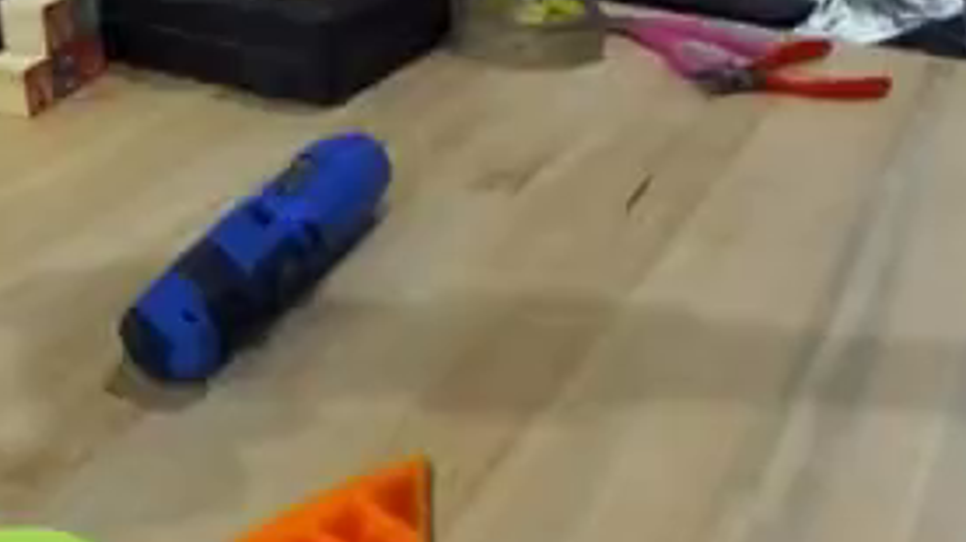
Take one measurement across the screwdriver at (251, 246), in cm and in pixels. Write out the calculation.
Real span ≈ 5.0 cm
Opposite edges: (222, 214), (296, 298)
Apparent span = √((296 - 222)² + (298 - 214)²) = 112 px
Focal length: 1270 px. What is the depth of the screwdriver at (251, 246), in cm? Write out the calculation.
Distance = focal length × real span / apparent span = 1270 × 5.0 / 112 = 56.7 cm
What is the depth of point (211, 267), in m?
0.532
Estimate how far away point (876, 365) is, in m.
0.550
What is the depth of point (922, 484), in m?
0.479
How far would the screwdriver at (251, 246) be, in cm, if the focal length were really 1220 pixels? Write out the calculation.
Distance = focal length × real span / apparent span = 1220 × 5.0 / 112 = 54.5 cm
